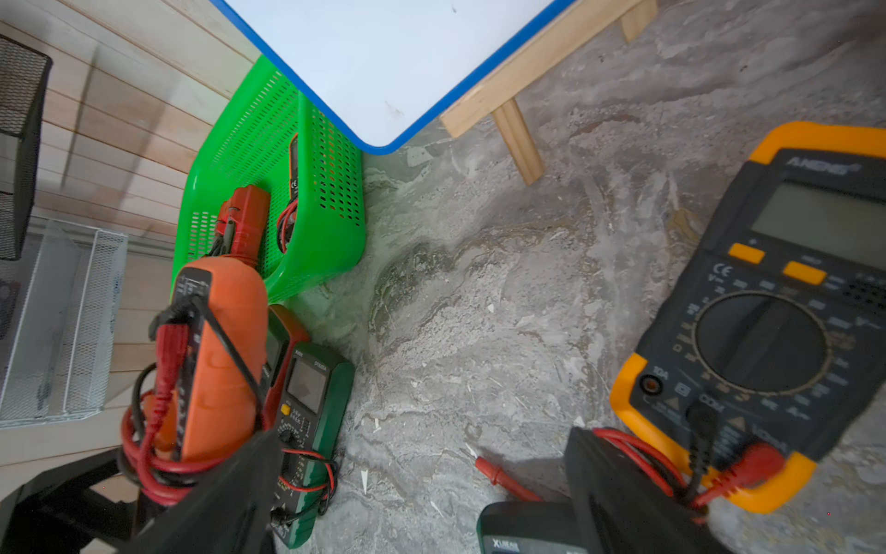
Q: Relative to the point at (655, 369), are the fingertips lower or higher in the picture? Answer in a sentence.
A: The fingertips are lower in the picture.
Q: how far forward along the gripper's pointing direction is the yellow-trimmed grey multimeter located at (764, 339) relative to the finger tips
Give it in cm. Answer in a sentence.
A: The along-axis distance from the fingertips to the yellow-trimmed grey multimeter located at (764, 339) works out to 3.8 centimeters.
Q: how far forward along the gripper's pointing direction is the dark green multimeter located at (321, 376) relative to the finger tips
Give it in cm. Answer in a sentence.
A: The along-axis distance from the fingertips to the dark green multimeter located at (321, 376) works out to 17.7 centimeters.
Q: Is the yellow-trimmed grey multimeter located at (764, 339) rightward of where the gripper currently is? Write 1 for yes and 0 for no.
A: 1
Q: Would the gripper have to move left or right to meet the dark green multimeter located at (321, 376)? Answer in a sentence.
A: From the hand's current position, the dark green multimeter located at (321, 376) is to the left.
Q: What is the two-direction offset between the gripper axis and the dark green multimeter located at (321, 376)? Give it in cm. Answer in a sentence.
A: The alignment correction needed for the dark green multimeter located at (321, 376) in gripper coordinates is 10.8 centimeters left and 14.2 centimeters down.
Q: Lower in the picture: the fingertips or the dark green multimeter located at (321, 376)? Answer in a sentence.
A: In the picture, the fingertips appear lower than the dark green multimeter located at (321, 376).
